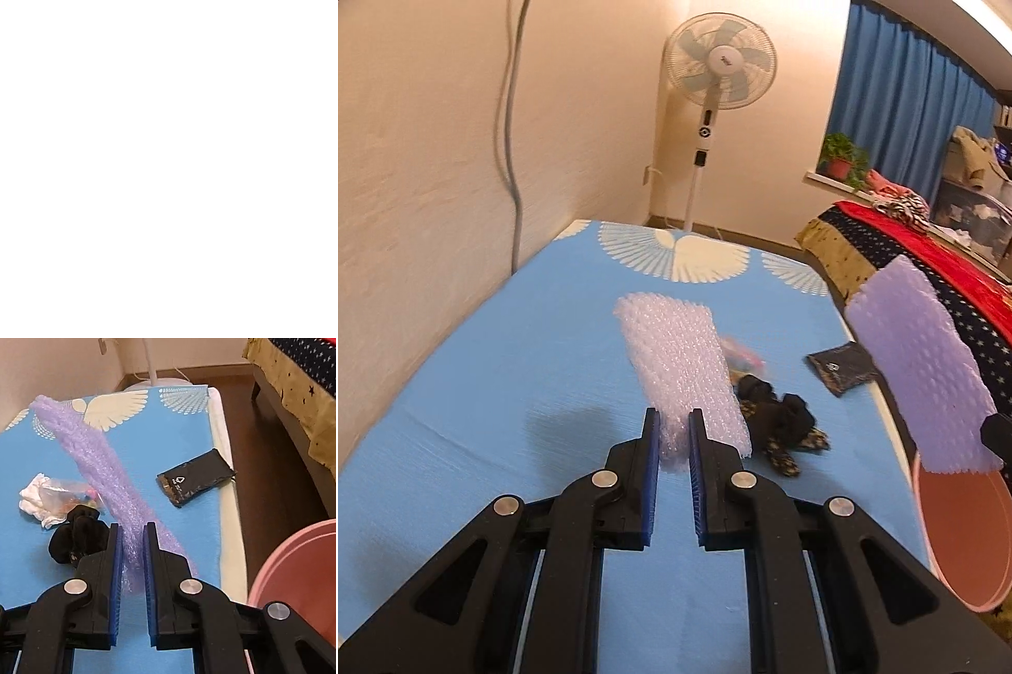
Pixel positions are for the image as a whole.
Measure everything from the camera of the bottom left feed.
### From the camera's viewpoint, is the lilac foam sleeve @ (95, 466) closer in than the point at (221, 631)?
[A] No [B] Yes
A

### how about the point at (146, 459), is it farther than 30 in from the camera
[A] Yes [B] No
B

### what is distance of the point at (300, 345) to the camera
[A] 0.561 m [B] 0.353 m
A

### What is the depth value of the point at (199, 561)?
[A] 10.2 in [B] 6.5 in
A

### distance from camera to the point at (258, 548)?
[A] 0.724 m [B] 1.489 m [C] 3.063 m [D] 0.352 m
A

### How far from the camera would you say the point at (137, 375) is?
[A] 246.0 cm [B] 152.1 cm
B

